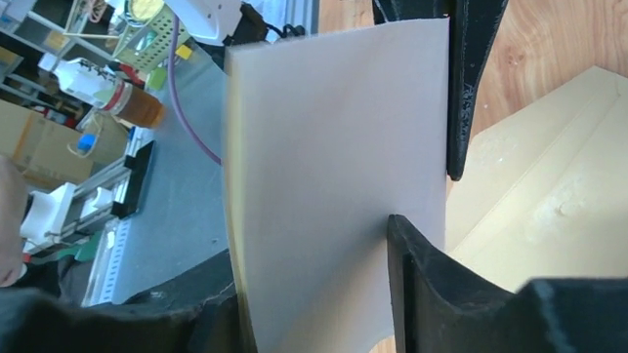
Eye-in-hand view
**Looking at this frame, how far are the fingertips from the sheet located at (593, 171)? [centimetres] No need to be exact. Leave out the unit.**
26

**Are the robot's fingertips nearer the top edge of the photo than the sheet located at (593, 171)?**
no

